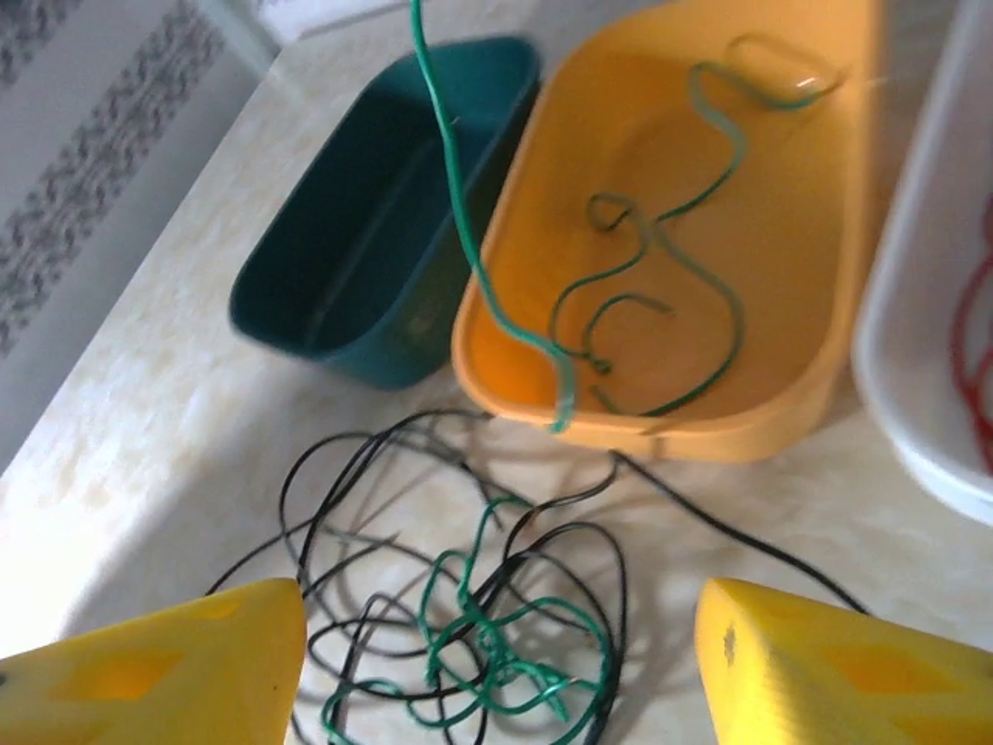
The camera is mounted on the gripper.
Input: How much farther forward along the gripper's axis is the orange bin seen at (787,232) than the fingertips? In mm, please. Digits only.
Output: 227
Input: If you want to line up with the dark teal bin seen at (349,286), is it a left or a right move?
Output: left
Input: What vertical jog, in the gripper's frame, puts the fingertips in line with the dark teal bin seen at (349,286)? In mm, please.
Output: down: 61
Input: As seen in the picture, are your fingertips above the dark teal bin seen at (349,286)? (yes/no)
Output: No.
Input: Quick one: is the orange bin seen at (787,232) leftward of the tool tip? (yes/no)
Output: No.
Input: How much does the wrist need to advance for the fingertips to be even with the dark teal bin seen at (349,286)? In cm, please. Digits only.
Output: 36.6
